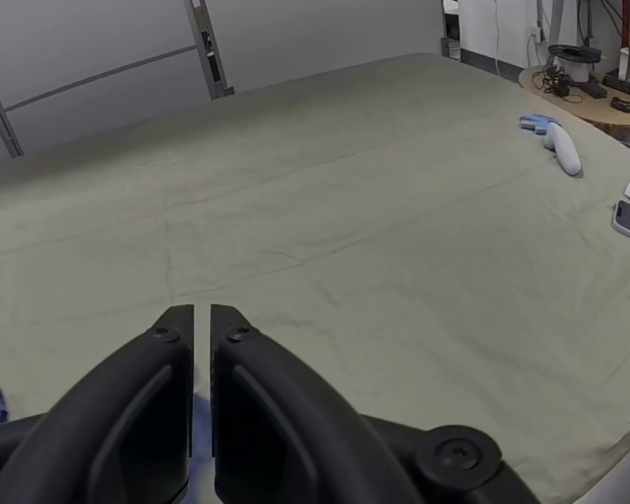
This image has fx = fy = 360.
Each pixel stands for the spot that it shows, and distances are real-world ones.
Straight-line distance, the spot at pixel x=434, y=61 to the spot at pixel x=296, y=21: 624 mm.
Checking the spot at pixel x=358, y=192 against the spot at pixel x=220, y=301, the farther from the camera turns out to be the spot at pixel x=358, y=192.
The spot at pixel x=434, y=61 appears at a camera distance of 1070 mm.
When the spot at pixel x=375, y=95 and the spot at pixel x=264, y=156 are compared by distance to the camera, the closer is the spot at pixel x=264, y=156.
As the crow flies, the spot at pixel x=358, y=192 to the spot at pixel x=87, y=205 is 531 mm.
Subtracting the depth of the spot at pixel x=87, y=205 from that of the spot at pixel x=296, y=21 gives 671 mm.
